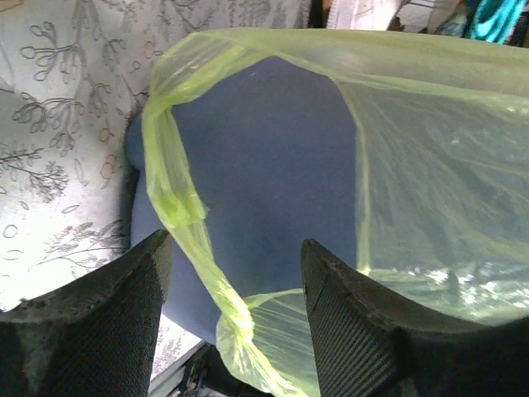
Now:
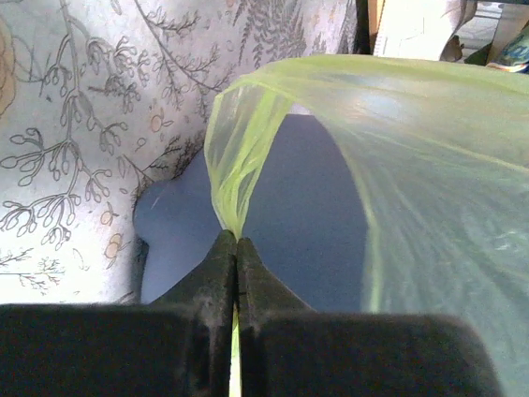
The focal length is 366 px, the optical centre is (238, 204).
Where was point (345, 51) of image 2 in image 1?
[301, 23]
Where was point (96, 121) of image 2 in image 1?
[101, 32]
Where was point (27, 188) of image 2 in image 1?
[41, 84]
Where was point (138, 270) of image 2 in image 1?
[126, 197]
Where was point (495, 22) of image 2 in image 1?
[429, 10]
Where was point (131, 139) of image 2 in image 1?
[128, 60]
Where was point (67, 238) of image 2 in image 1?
[71, 146]
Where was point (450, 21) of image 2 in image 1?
[394, 1]
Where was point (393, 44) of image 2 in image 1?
[344, 20]
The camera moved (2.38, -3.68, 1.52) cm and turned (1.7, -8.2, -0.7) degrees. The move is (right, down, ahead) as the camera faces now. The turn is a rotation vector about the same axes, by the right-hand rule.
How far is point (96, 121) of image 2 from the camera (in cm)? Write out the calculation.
In image 1: (101, 32)
Lens distortion: small
Without the rotation = (101, 32) rotated by (-1.7, 8.2, 0.7) degrees = (161, 50)
Disparity in y = 50 − 121 = -71 px
Pixels from centre = 50 − 204 = -154 px
Depth = (focal length × move down − pixels from centre × move ahead) ÷ disparity = (366 × (-3.68) − (-154) × 1.52) ÷ (-71) = (-1346.88 − (-234.08)) ÷ (-71) = -1112.8 ÷ (-71) = 15.7 cm
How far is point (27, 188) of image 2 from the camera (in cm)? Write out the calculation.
In image 1: (41, 84)
Lens distortion: small
Without the rotation = (41, 84) rotated by (-1.7, 8.2, 0.7) degrees = (107, 101)
Disparity in y = 101 − 188 = -87 px
Pixels from centre = 101 − 204 = -103 px
Depth = (focal length × move down − pixels from centre × move ahead) ÷ disparity = (366 × (-3.68) − (-103) × 1.52) ÷ (-87) = (-1346.88 − (-156.56)) ÷ (-87) = -1190.32 ÷ (-87) = 13.7 cm
